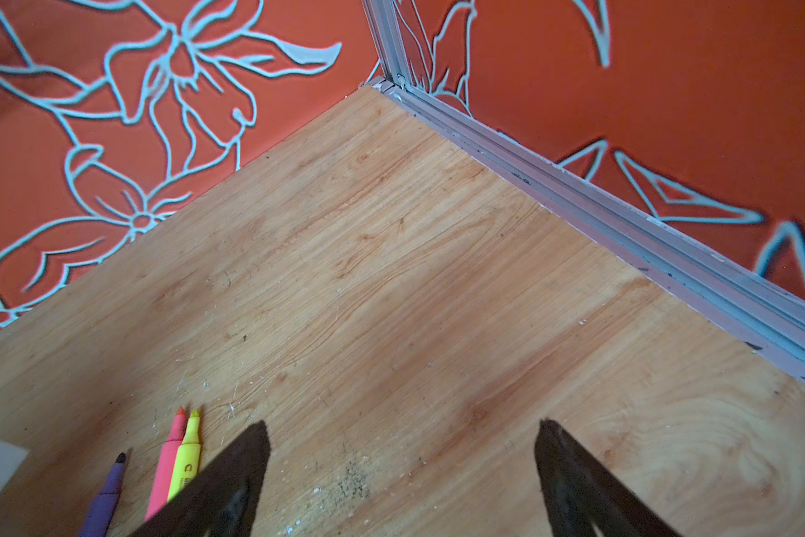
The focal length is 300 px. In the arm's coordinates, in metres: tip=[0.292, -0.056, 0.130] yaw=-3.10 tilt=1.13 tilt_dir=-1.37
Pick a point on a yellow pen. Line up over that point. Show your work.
Yellow pen: pixel (185, 470)
Where the gripper would land: (463, 468)
Error right in the image ~ -0.202 m
Error up in the image ~ 0.004 m
Image right, in the arm's axes = (cos(yaw), sin(yaw)) = (cos(-3.10), sin(-3.10)) = (-0.999, -0.042)
Image up, in the arm's axes = (-sin(yaw), cos(yaw)) = (0.042, -0.999)
Move = error right * image right + error up * image up = -0.202 * (-0.999, -0.042) + 0.004 * (0.042, -0.999) = (0.202, 0.004) m
Target = tip + move = (0.292, -0.056) + (0.202, 0.004) = (0.494, -0.052) m
Length of the move = sqrt(0.202**2 + 0.004**2) = 0.202 m
Lined up before moving (within 0.02 m)? 0.202 >= 0.02, so no
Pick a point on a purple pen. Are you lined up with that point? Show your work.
Purple pen: pixel (103, 504)
Where the gripper would land: (463, 468)
Error right in the image ~ -0.277 m
Error up in the image ~ -0.015 m
Image right, in the arm's axes = (cos(yaw), sin(yaw)) = (cos(-3.10), sin(-3.10)) = (-0.999, -0.042)
Image up, in the arm's axes = (-sin(yaw), cos(yaw)) = (0.042, -0.999)
Move = error right * image right + error up * image up = -0.277 * (-0.999, -0.042) + (-0.015) * (0.042, -0.999) = (0.276, 0.027) m
Target = tip + move = (0.292, -0.056) + (0.276, 0.027) = (0.568, -0.029) m
Length of the move = sqrt(0.276**2 + 0.027**2) = 0.277 m
Lined up (within 0.02 m)? 0.277 >= 0.02, so no
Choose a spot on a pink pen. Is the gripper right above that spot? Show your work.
Pink pen: pixel (176, 436)
Where the gripper would land: (463, 468)
Error right in the image ~ -0.224 m
Error up in the image ~ 0.026 m
Image right, in the arm's axes = (cos(yaw), sin(yaw)) = (cos(-3.10), sin(-3.10)) = (-0.999, -0.042)
Image up, in the arm's axes = (-sin(yaw), cos(yaw)) = (0.042, -0.999)
Move = error right * image right + error up * image up = -0.224 * (-0.999, -0.042) + 0.026 * (0.042, -0.999) = (0.225, -0.017) m
Target = tip + move = (0.292, -0.056) + (0.225, -0.017) = (0.517, -0.073) m
Length of the move = sqrt(0.225**2 + (-0.017)**2) = 0.226 m
Lined up (within 0.02 m)? 0.226 >= 0.02, so no
